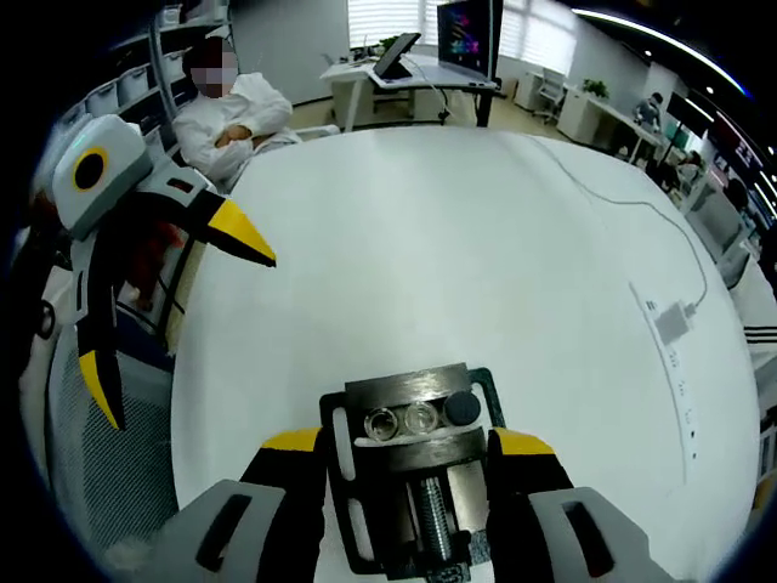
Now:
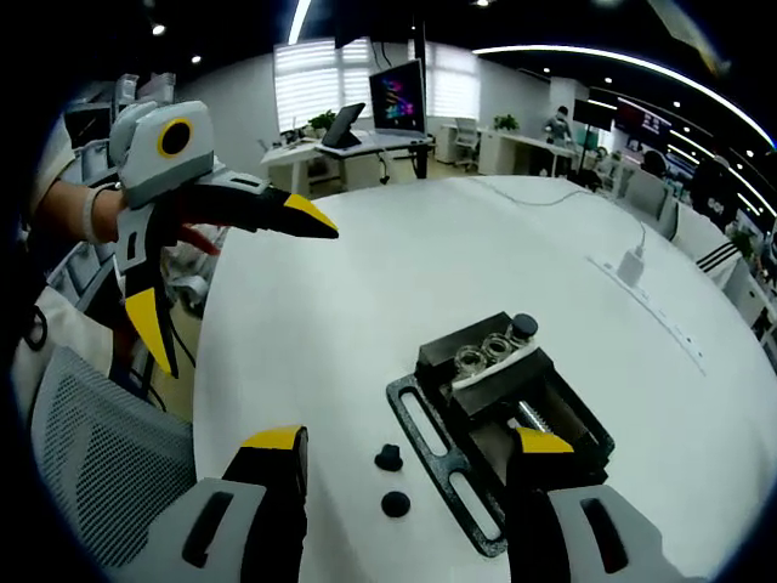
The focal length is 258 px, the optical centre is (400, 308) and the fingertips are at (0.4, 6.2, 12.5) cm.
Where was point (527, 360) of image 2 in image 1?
[449, 445]
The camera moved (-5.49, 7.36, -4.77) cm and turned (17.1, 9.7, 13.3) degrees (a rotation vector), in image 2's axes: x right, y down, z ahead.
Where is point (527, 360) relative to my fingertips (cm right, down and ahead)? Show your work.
In image 1: (449, 445)
Lens distortion: noticeable, but triangulation still works here
Without the rotation = (449, 445) rotated by (-17.1, -9.7, -13.3) degrees = (457, 544)
Disparity in y = 544 - 360 = 184 px
Pixels from centre = 544 - 308 = 236 px
Depth = (focal length * move down - pixels from centre * move ahead) / disparity = (258 * 7.36 - 236 * (-4.77)) / 184 = (1898.88 - (-1125.72)) / 184 = 3024.6 / 184 = 16.4 cm
Right of the camera ≈ 8.9 cm
Down from the camera ≈ 3.6 cm
From the fingertips = (right, down, depth) - fingertips = (8.9, 3.6, 16.4) - (0.4, 6.2, 12.5) = (8.5, -2.6, 3.9) cm
Would the fingertips close on that exact spot? no
